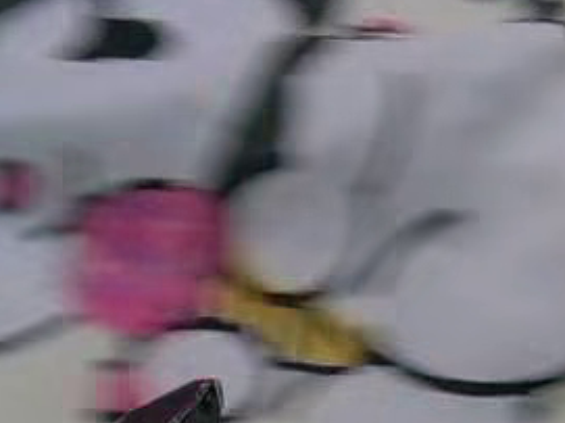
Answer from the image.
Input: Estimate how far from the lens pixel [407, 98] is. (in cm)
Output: 16 cm.
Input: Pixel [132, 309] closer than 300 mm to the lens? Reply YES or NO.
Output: YES.
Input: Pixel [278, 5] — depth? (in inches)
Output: 7 in.
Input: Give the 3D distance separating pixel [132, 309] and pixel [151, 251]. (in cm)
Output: 1 cm.
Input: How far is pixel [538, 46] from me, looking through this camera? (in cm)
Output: 18 cm.
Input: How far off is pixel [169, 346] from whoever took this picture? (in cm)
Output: 14 cm.
